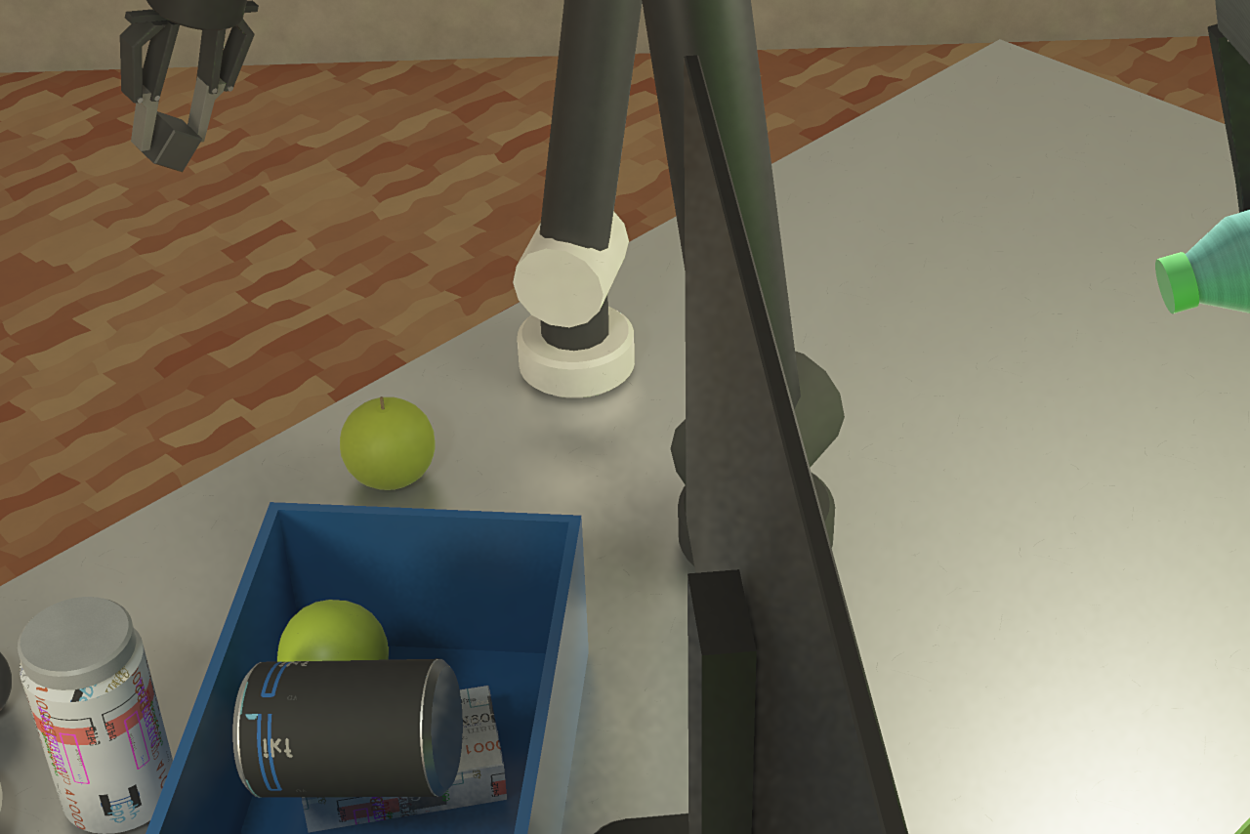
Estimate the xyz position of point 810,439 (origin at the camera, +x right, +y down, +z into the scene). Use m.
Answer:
(0.124, 0.015, 1.236)

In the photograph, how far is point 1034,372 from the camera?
4.817ft

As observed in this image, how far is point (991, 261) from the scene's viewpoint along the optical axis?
159.6 centimetres

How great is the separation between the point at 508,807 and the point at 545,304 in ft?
1.41

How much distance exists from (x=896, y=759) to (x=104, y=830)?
48.6cm

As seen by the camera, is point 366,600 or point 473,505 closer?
point 366,600

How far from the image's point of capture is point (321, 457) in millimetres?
1405

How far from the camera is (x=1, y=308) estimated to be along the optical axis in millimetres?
2829

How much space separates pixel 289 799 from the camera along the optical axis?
3.728ft

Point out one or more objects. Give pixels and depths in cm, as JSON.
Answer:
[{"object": "block", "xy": [172, 143], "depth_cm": 144.0}]

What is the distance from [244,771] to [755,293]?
1.333 feet

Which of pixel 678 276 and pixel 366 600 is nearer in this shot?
pixel 366 600

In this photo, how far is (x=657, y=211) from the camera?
9.856ft

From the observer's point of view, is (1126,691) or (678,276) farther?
(678,276)

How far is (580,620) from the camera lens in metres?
1.18

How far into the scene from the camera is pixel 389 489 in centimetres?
136.0

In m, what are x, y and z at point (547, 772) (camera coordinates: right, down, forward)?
(-0.044, 0.199, 1.036)

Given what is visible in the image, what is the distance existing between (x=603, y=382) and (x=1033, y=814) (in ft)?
1.65
